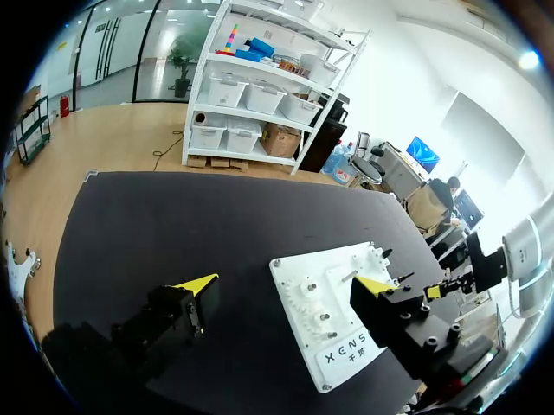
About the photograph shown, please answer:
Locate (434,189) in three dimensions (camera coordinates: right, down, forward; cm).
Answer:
(156.3, -22.5, 142.2)

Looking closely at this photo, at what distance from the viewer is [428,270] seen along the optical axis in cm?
52.9

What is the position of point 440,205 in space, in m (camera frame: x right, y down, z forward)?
(1.534, -0.059, 1.324)

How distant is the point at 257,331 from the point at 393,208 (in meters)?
0.751

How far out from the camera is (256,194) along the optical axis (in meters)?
0.401

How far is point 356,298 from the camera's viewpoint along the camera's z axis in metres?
0.096

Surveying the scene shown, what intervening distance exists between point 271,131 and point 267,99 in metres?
0.379

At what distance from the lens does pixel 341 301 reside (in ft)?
0.953

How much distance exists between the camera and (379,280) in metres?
0.370

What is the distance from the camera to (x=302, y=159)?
1694 millimetres

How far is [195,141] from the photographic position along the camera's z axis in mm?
1229

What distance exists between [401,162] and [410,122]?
719 millimetres

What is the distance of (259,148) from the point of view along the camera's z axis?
1616mm

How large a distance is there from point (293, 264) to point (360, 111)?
2.357m

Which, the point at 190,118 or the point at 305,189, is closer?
the point at 305,189

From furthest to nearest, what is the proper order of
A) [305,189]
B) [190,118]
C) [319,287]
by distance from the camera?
[190,118]
[305,189]
[319,287]

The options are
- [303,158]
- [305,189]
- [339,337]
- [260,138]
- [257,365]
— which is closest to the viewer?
[257,365]

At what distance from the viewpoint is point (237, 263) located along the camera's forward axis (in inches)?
10.81

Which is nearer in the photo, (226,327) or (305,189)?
(226,327)

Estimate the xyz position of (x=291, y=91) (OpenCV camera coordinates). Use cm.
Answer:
(5.7, -115.4, 147.8)

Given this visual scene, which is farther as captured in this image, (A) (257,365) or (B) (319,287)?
(B) (319,287)

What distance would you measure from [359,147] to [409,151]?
1.606 metres

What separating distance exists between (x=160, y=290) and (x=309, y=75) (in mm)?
1533
